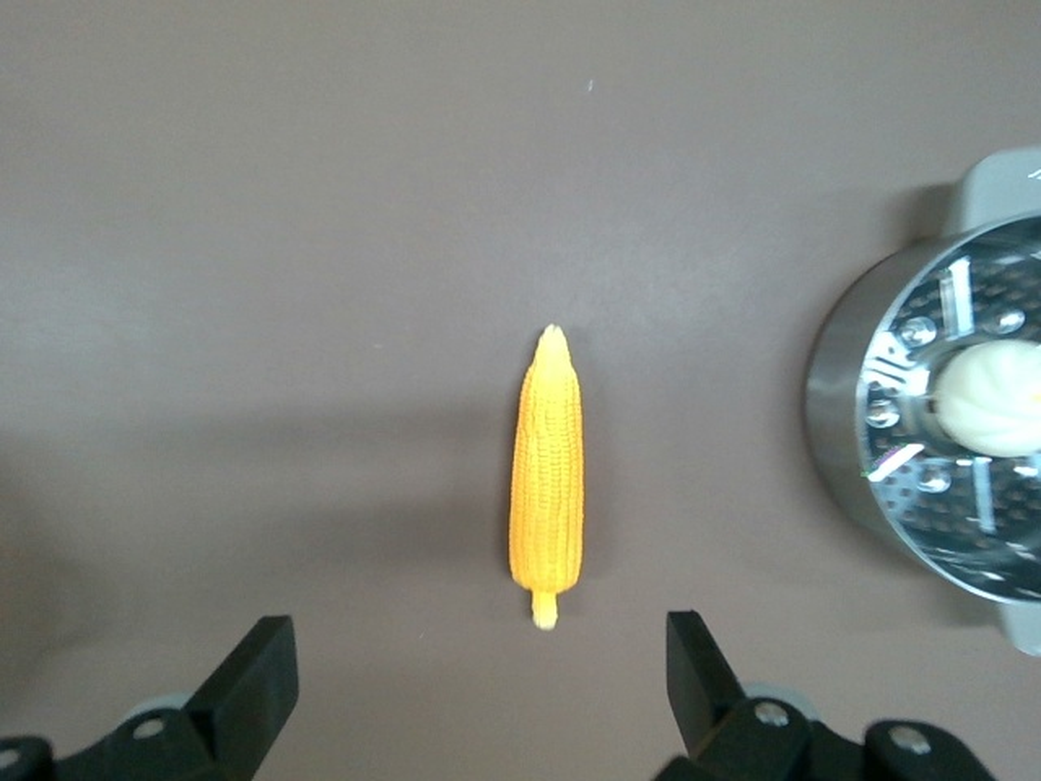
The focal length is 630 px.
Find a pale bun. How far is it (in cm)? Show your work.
Location: (993, 401)
Edge pixels: (986, 342), (986, 454)
Size in the image = 454 - 342 = 112 px
True size: about 7.4 cm
Distance = focal length * true size / size in the image = 630 * 7.4 / 112 = 41.6 cm
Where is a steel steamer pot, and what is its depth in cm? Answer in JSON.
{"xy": [838, 414], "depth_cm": 39.3}
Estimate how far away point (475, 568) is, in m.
0.463
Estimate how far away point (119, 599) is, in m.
0.471
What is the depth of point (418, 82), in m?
0.437
